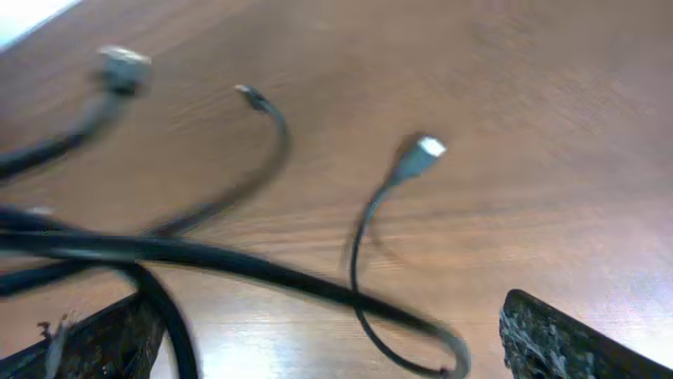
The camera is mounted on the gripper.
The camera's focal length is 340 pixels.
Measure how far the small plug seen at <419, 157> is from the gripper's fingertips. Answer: Approximately 222 mm.
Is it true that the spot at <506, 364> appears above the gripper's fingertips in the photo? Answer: No.
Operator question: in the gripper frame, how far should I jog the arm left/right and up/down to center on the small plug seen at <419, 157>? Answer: Right: 72 mm; down: 27 mm.
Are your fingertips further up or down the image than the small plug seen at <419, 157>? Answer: Down.
